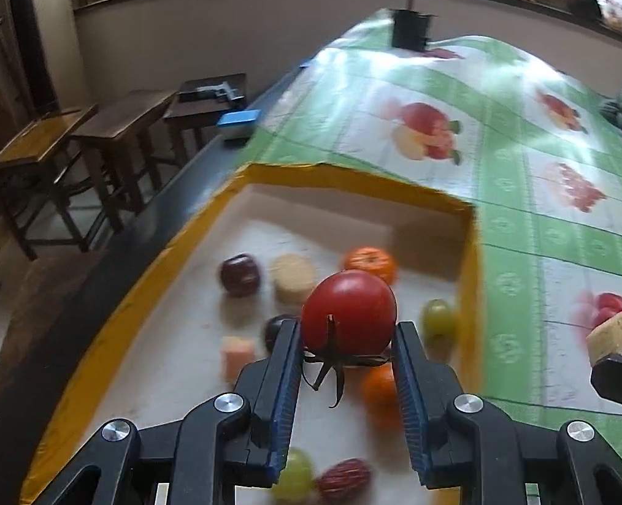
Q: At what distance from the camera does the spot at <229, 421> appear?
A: Somewhere near 7.5 centimetres.
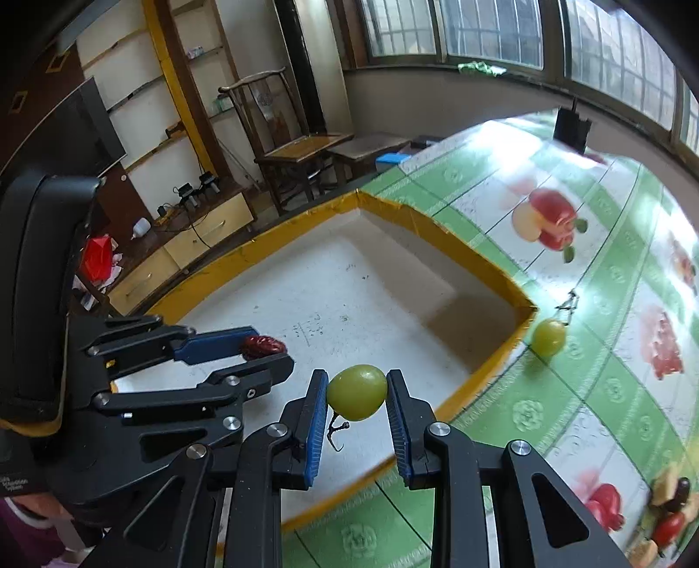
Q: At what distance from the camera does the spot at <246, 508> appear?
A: Somewhere near 4.6 centimetres.
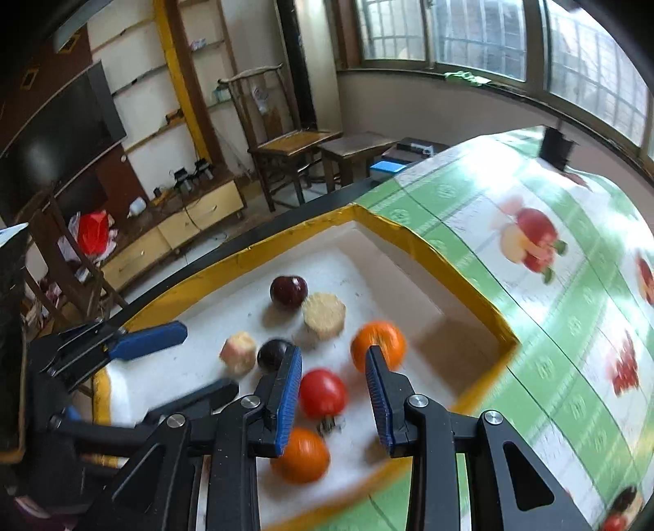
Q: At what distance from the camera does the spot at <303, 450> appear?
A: Somewhere near 11.4 centimetres.
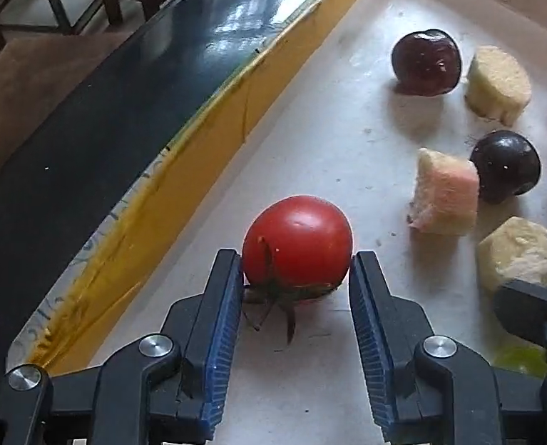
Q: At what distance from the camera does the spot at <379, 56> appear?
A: Somewhere near 17.9 centimetres.
